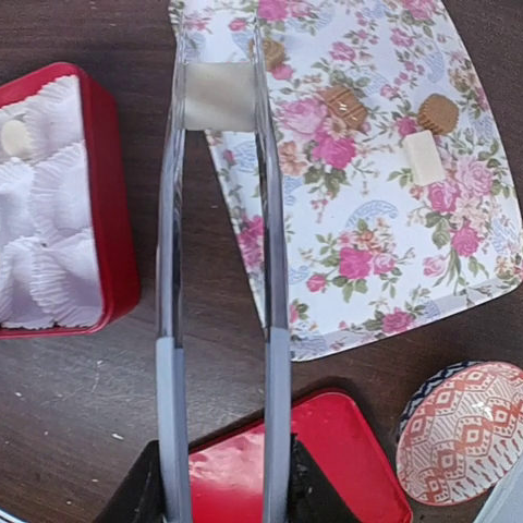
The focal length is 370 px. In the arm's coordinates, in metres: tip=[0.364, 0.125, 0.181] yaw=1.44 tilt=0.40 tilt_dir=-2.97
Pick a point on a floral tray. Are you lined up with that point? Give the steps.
Floral tray: pixel (390, 255)
Where the gripper would land: (254, 325)
Offset right in the image ≈ 0.098 m
Offset up in the image ≈ 0.049 m
Image right, in the arm's axes = (cos(yaw), sin(yaw)) = (cos(1.44), sin(1.44)) = (0.130, 0.991)
Image up, in the arm's axes = (-sin(yaw), cos(yaw)) = (-0.991, 0.130)
Move = offset right × image right + offset up × image up = 0.098 × (0.130, 0.991) + 0.049 × (-0.991, 0.130) = (-0.036, 0.103) m
Goal = tip + move = (0.364, 0.125) + (-0.036, 0.103) = (0.328, 0.228) m
Length of the move = √((-0.036)² + 0.103²) = 0.109 m
Lined up (within 0.02 m)? 0.109 ≥ 0.02, so no
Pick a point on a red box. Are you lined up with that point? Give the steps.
Red box: pixel (111, 231)
Where the gripper would land: (254, 325)
Offset right in the image ≈ -0.090 m
Offset up in the image ≈ 0.068 m
Image right, in the arm's axes = (cos(yaw), sin(yaw)) = (cos(1.44), sin(1.44)) = (0.130, 0.991)
Image up, in the arm's axes = (-sin(yaw), cos(yaw)) = (-0.991, 0.130)
Move = offset right × image right + offset up × image up = -0.090 × (0.130, 0.991) + 0.068 × (-0.991, 0.130) = (-0.079, -0.080) m
Goal = tip + move = (0.364, 0.125) + (-0.079, -0.080) = (0.285, 0.045) m
Length of the move = √((-0.079)² + (-0.080)²) = 0.112 m
Lined up (within 0.02 m)? 0.112 ≥ 0.02, so no
